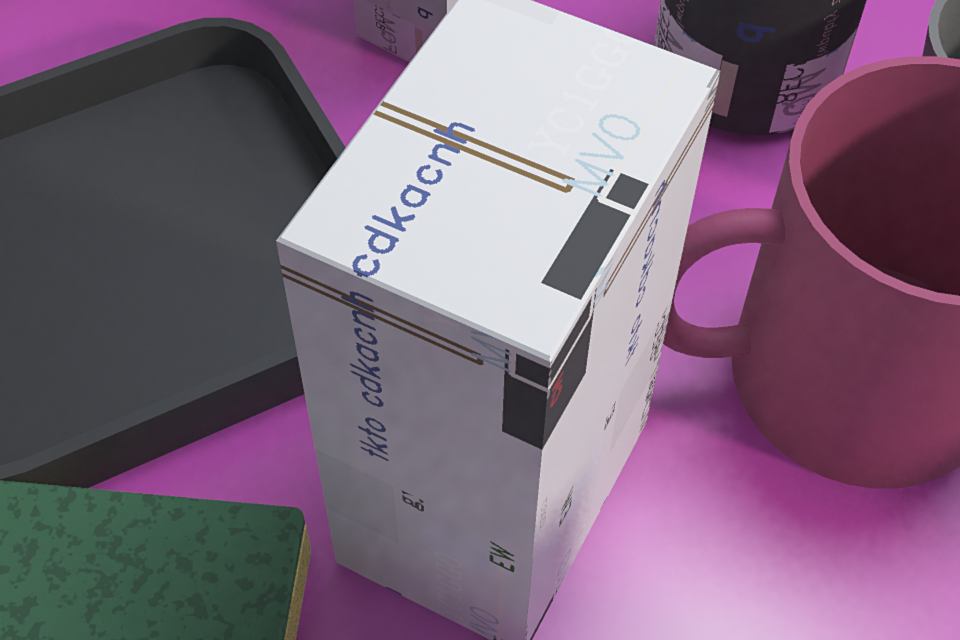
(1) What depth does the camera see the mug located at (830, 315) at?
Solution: About 15.7 inches
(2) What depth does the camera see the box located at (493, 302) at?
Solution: About 11.5 inches
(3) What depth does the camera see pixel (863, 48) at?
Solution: About 22.2 inches
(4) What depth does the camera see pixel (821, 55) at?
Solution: About 19.7 inches
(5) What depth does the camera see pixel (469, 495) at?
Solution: About 14.0 inches
